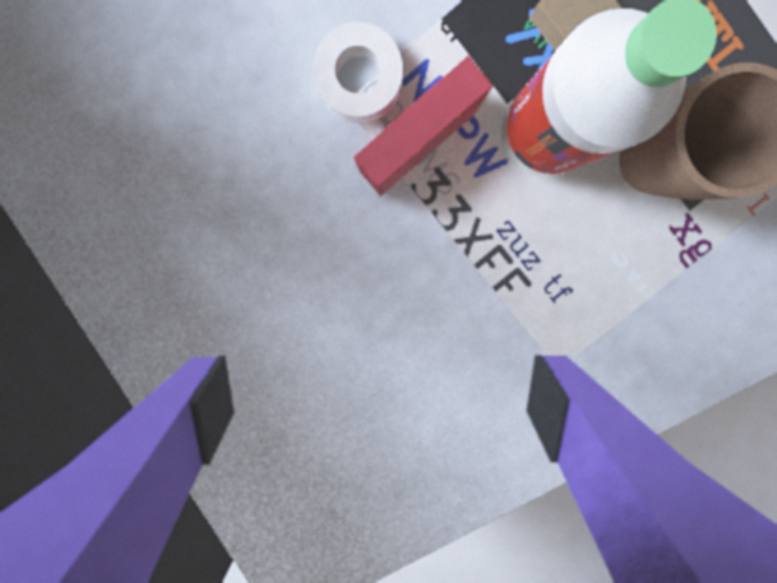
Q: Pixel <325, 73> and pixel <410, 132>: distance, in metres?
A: 0.086
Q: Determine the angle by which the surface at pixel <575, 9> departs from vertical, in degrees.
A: 90
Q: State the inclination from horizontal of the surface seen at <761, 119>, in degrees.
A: 85
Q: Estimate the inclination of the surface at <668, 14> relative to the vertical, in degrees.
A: 90
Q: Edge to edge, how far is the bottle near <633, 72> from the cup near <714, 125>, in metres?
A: 0.013
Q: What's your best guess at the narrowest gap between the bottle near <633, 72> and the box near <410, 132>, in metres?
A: 0.021
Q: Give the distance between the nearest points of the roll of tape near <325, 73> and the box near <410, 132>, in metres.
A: 0.019
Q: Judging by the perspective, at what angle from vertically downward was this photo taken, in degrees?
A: 6
